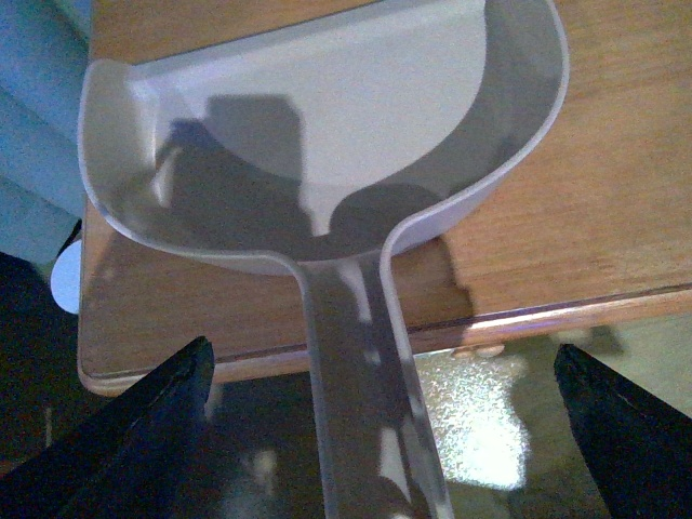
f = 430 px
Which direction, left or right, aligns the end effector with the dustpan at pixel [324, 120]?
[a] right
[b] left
[b]
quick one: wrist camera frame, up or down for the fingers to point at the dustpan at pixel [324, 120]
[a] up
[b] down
[a]
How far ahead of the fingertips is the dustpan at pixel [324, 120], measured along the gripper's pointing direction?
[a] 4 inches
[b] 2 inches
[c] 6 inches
[c]
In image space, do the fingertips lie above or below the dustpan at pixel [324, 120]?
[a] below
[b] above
[a]
